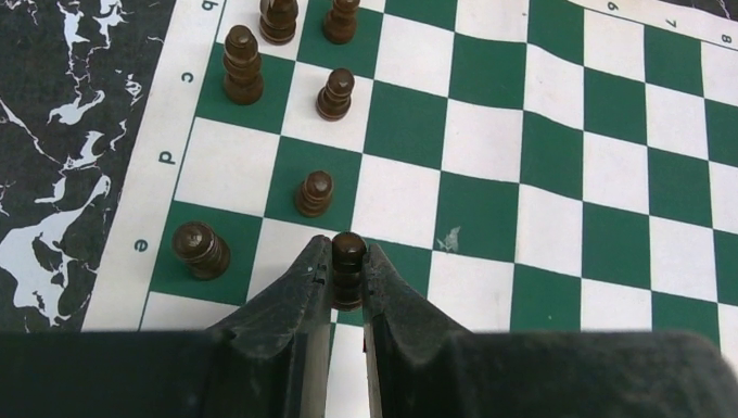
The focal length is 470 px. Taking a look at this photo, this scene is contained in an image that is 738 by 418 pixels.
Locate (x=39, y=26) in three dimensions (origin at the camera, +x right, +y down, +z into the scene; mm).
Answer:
(-140, -77, 191)

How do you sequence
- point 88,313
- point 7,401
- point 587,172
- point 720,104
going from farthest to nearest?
1. point 720,104
2. point 587,172
3. point 88,313
4. point 7,401

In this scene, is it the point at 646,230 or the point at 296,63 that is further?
the point at 646,230

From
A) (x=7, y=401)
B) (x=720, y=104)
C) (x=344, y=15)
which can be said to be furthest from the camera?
(x=720, y=104)

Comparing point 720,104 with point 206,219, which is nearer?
point 206,219

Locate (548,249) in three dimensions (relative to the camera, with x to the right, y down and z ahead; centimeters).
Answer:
(8.2, 1.8, 21.8)

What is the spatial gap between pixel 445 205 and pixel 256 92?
0.315 feet

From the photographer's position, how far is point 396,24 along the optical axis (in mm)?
227

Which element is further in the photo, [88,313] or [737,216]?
[737,216]

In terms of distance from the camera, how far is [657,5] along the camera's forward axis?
26.7cm

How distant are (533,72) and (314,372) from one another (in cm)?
20.1

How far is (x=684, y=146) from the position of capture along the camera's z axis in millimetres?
249

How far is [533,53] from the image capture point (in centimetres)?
23.9

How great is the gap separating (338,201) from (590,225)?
0.122 m

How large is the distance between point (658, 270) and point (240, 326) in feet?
0.720

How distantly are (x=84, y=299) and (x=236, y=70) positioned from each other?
0.341 ft

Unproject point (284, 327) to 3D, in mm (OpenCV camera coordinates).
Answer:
(-14, 20, 81)

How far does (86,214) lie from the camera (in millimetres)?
179

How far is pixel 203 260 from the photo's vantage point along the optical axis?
0.483 feet

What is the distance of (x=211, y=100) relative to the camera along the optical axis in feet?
0.651

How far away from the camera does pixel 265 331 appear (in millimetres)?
78

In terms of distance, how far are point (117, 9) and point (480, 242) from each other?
0.191 metres

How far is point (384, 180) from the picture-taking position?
20.8cm
